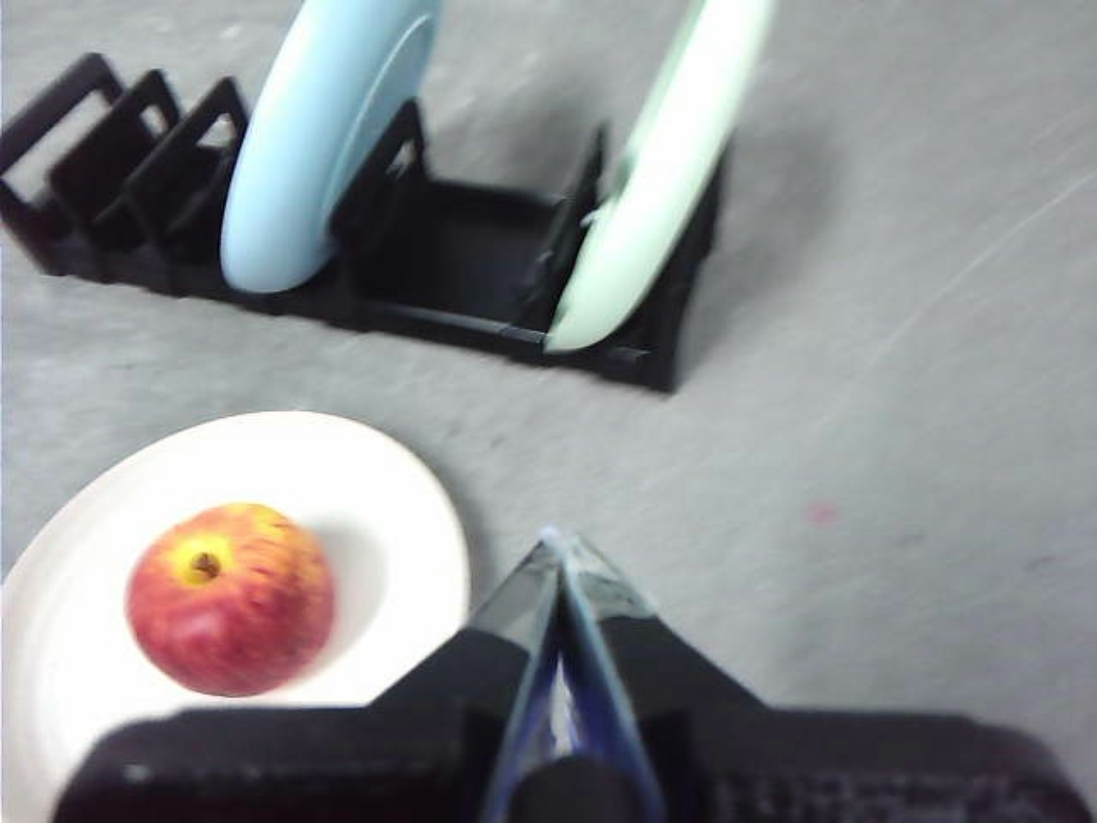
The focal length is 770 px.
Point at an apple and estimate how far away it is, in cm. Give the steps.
Position in the image: (230, 599)
Edges: (190, 518), (274, 686)
Span in the image = √((274 - 190)² + (686 - 518)²) = 188 px
Physical span ≈ 7.1 cm
Depth = focal length · physical span / span in the image = 770 · 7.1 / 188 = 29.1 cm
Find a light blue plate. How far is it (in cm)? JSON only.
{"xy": [352, 59], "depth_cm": 30.4}
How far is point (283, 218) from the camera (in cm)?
33.0
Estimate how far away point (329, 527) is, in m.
0.36
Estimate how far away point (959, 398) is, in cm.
38.2
